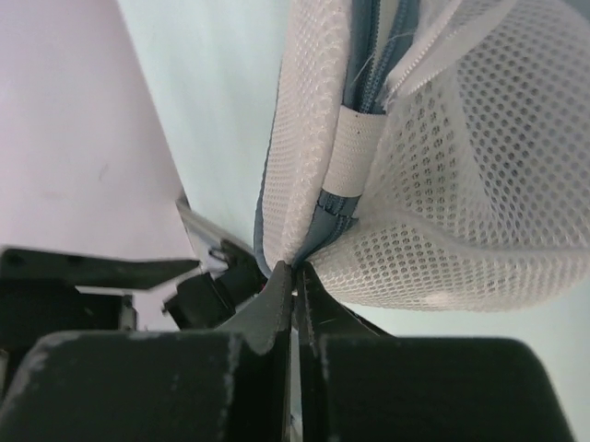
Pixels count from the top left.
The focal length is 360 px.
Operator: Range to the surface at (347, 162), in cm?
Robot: Looking through the camera, the surface at (347, 162) is about 12 cm away.
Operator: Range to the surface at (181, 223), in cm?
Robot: Looking through the camera, the surface at (181, 223) is about 84 cm away.
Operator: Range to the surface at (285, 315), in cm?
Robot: Looking through the camera, the surface at (285, 315) is about 9 cm away.
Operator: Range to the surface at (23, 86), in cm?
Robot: Looking through the camera, the surface at (23, 86) is about 58 cm away.
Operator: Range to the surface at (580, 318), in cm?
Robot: Looking through the camera, the surface at (580, 318) is about 23 cm away.
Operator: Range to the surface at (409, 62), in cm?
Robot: Looking through the camera, the surface at (409, 62) is about 10 cm away.
